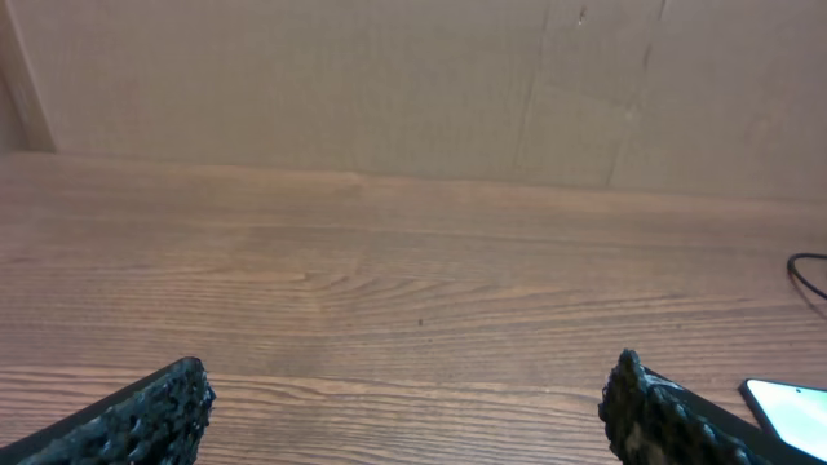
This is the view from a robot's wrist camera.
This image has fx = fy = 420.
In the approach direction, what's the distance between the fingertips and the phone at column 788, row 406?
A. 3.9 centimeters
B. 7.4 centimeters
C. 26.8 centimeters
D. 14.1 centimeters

D. 14.1 centimeters

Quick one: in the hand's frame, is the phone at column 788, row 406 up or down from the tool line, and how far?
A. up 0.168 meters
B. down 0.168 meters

B. down 0.168 meters

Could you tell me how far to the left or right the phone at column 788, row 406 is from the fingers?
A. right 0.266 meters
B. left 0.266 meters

A. right 0.266 meters

